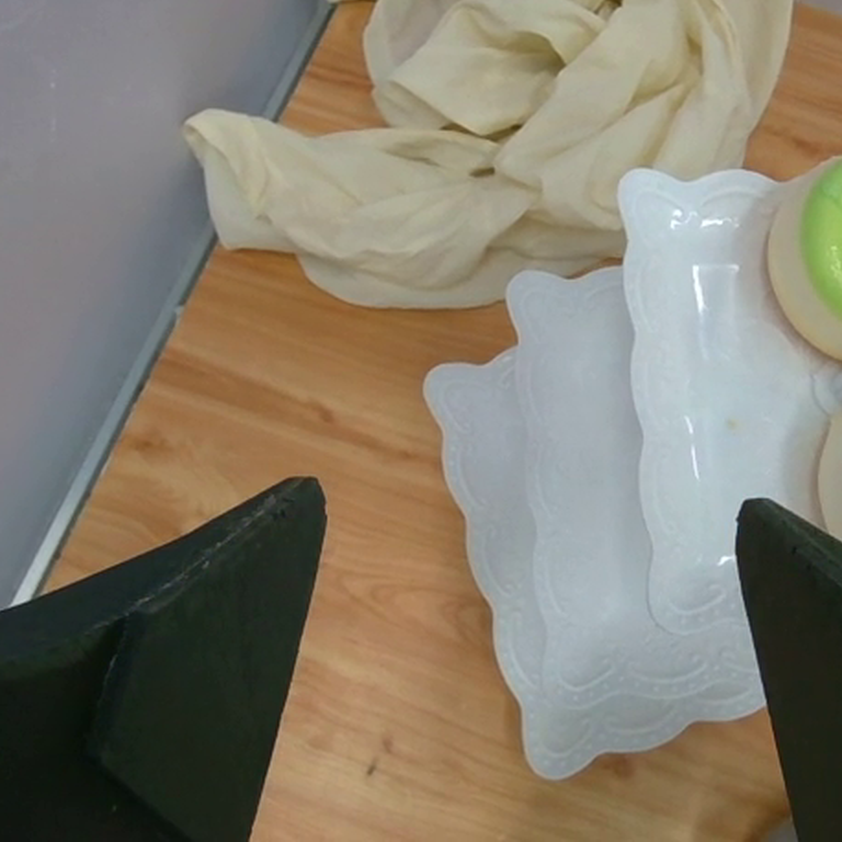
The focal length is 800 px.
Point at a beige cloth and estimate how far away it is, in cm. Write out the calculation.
Pixel: (568, 70)
Edge pixels: (184, 133), (750, 133)
Apparent span = 750 − 184 = 566 px
True span ≈ 36.3 cm
Depth = focal length × true span ÷ apparent span = 800 × 36.3 ÷ 566 = 51.3 cm
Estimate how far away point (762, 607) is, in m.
0.131
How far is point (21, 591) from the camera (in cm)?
47.4
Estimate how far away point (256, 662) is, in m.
0.116
